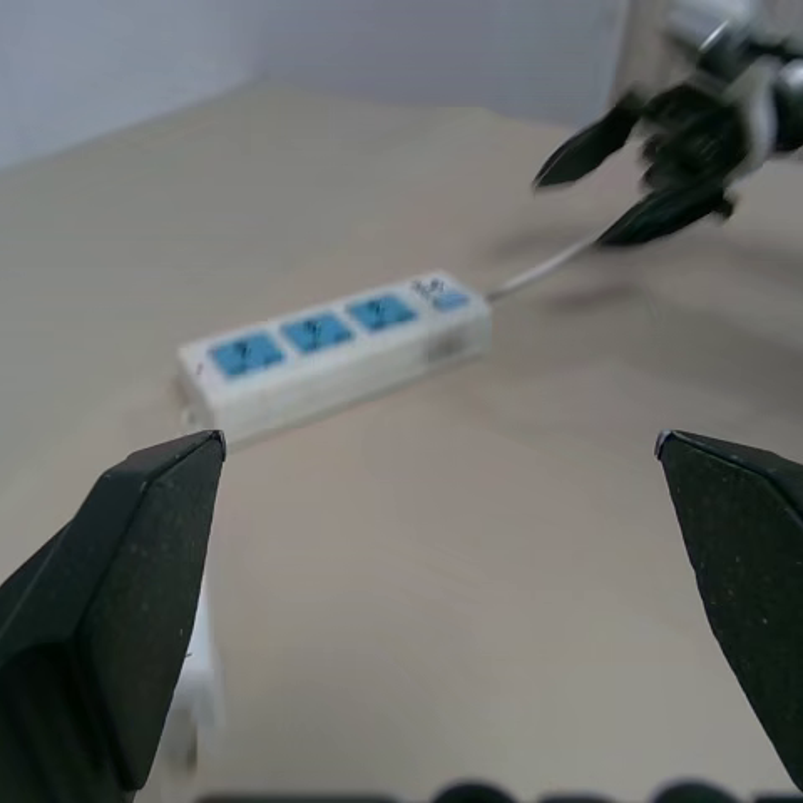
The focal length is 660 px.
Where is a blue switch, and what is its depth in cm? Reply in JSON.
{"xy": [246, 355], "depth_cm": 35.4}
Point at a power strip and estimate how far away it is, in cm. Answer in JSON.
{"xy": [271, 375], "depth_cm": 33.9}
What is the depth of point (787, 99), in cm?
37.4
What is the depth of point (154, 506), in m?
0.07
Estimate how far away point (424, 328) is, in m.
0.37
